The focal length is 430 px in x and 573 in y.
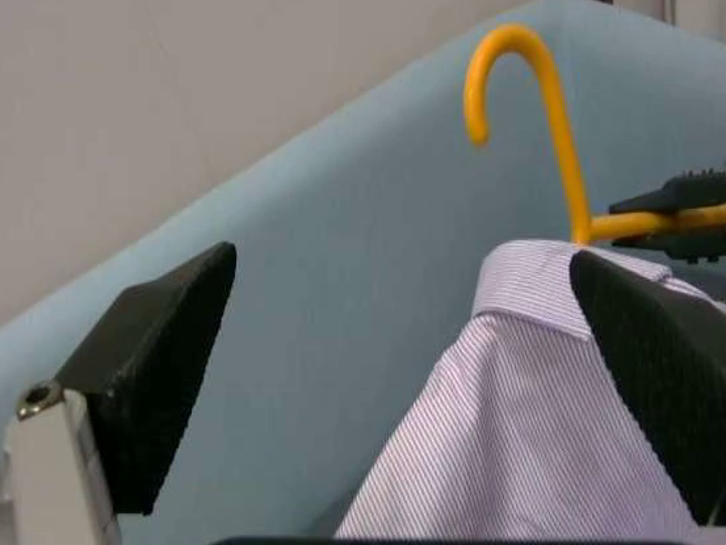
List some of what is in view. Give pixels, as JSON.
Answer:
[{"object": "hook", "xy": [553, 92]}, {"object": "collar", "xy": [528, 288]}]

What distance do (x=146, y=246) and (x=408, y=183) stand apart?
357mm

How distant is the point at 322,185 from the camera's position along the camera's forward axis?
22.13 inches

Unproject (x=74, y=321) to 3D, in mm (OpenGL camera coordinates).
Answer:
(-328, -41, -485)

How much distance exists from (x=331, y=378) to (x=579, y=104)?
0.538 meters

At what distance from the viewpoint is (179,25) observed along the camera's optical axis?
1.810ft

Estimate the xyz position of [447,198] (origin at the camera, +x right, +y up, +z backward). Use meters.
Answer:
(0.130, 0.085, -0.657)

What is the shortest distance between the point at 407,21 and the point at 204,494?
61.9 centimetres

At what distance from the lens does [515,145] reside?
698mm

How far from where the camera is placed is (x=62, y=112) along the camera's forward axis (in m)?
0.513

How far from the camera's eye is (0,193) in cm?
50.2

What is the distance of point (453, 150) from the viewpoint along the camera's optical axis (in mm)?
646

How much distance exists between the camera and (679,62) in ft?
1.904

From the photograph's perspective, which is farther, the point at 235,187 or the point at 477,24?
the point at 477,24

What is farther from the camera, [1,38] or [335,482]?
[335,482]

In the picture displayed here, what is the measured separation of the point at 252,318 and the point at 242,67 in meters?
0.267

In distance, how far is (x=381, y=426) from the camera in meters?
0.680
